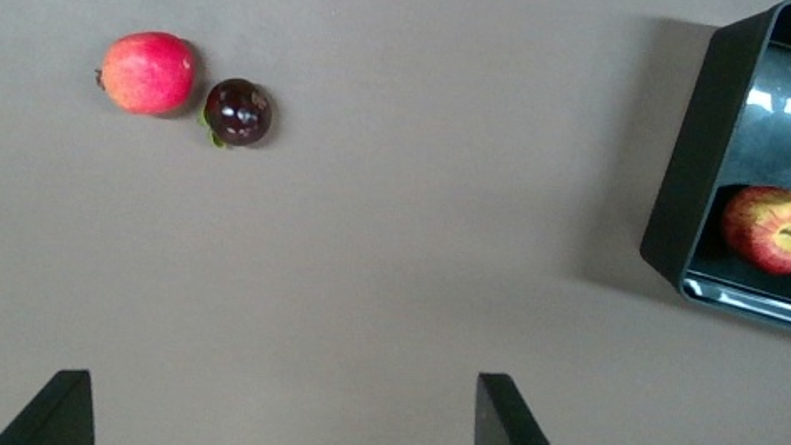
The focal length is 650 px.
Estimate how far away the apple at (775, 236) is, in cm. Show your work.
True size: about 7.2 cm
Endpoints: (775, 187), (775, 272)
Size in the image = 272 - 187 = 85 px
Depth = focal length * true size / size in the image = 650 * 7.2 / 85 = 55.1 cm
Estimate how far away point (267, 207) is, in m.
0.62
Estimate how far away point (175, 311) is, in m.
0.64
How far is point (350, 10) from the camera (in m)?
0.60
